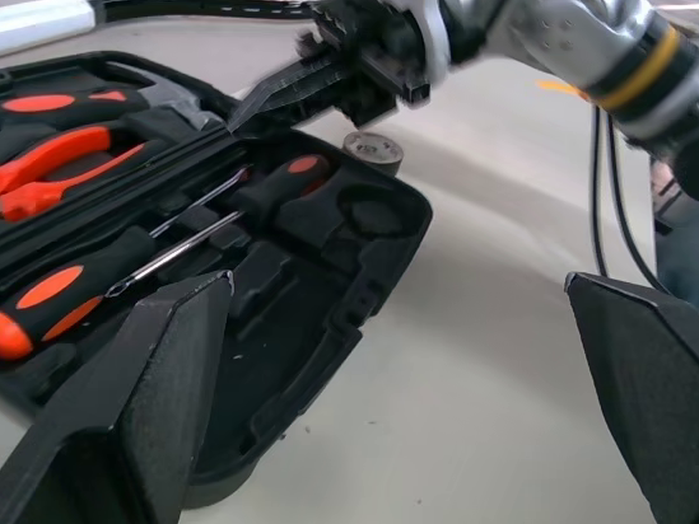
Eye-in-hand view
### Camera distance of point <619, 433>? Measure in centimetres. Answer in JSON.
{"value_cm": 8}

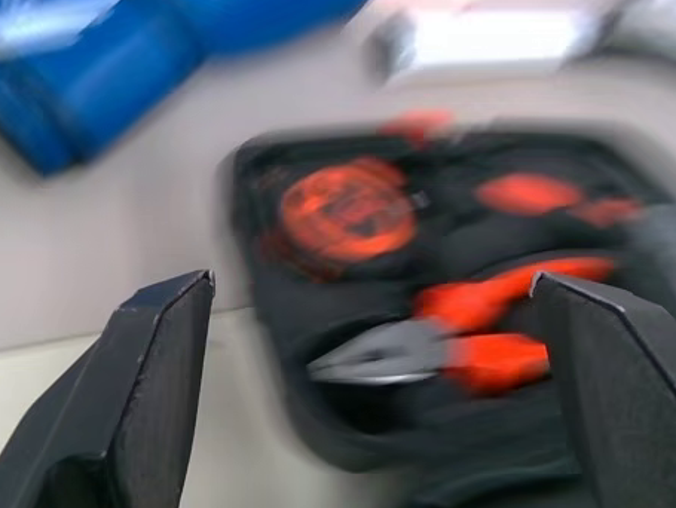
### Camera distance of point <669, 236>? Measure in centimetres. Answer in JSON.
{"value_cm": 25}

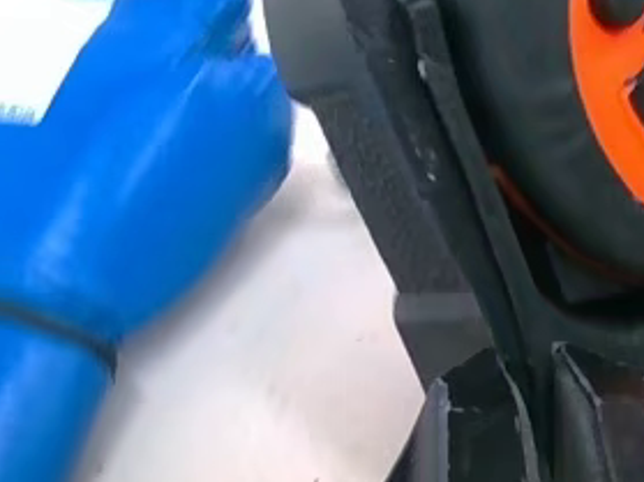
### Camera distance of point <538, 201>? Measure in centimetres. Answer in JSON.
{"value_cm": 9}

